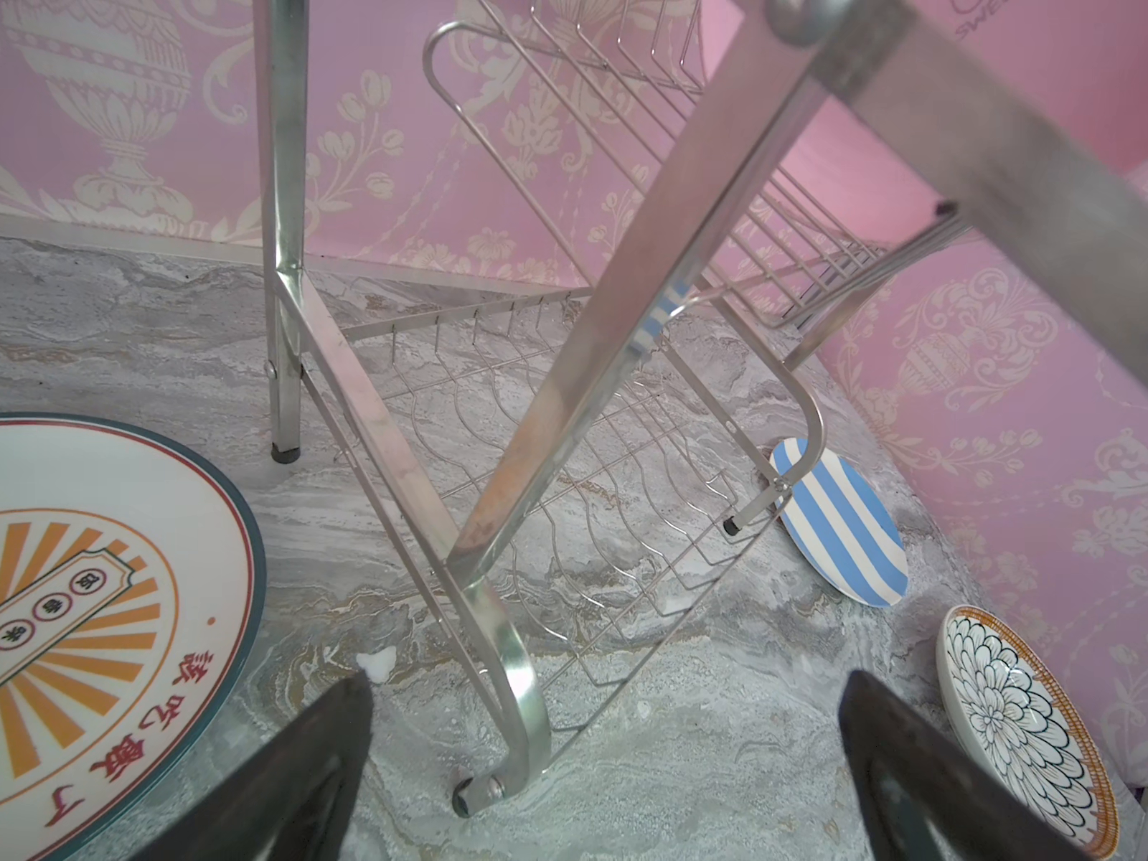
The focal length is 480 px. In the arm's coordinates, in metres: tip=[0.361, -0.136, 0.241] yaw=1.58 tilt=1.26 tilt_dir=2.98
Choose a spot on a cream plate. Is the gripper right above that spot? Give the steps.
Cream plate: at (97, 575)
Spot straight below the gripper: (396, 819)
Gap right in the picture ≈ -0.168 m
Gap up in the picture ≈ 0.083 m
Picture right, in the arm's axes = (cos(yaw), sin(yaw)) = (cos(1.58), sin(1.58)) = (-0.009, 1.000)
Picture up, in the arm's axes = (-sin(yaw), cos(yaw)) = (-1.000, -0.009)
Move = gap right × picture right + gap up × picture up = -0.168 × (-0.009, 1.000) + 0.083 × (-1.000, -0.009) = (-0.081, -0.169) m
Goal = tip + move = (0.361, -0.136) + (-0.081, -0.169) = (0.280, -0.305) m
Distance to move = √((-0.081)² + (-0.169)²) = 0.187 m
Lined up (within 0.02 m)? 0.187 ≥ 0.02, so no
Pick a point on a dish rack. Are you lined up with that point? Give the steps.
Dish rack: at (508, 366)
Spot straight below the gripper: (396, 819)
Gap right in the picture ≈ 0.011 m
Gap up in the picture ≈ 0.326 m
Picture right, in the arm's axes = (cos(yaw), sin(yaw)) = (cos(1.58), sin(1.58)) = (-0.009, 1.000)
Picture up, in the arm's axes = (-sin(yaw), cos(yaw)) = (-1.000, -0.009)
Move = gap right × picture right + gap up × picture up = 0.011 × (-0.009, 1.000) + 0.326 × (-1.000, -0.009) = (-0.326, 0.008) m
Goal = tip + move = (0.361, -0.136) + (-0.326, 0.008) = (0.035, -0.128) m
Distance to move = √((-0.326)² + 0.008²) = 0.326 m
Lined up (within 0.02 m)? 0.326 ≥ 0.02, so no
